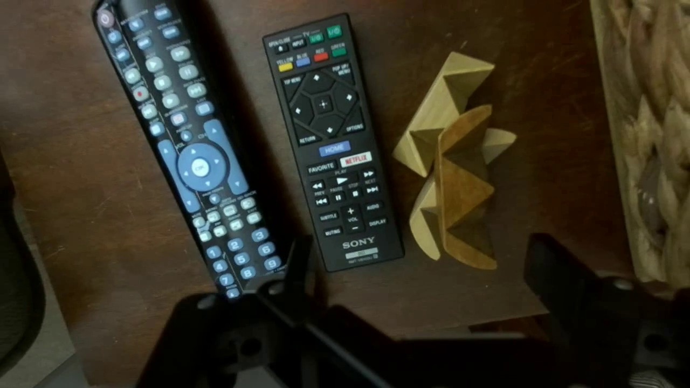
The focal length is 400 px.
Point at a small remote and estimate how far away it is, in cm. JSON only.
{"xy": [333, 145], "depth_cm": 20.4}
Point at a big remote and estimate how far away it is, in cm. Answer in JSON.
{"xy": [200, 167], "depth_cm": 20.3}
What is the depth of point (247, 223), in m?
0.211
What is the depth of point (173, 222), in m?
0.244
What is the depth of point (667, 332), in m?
0.111
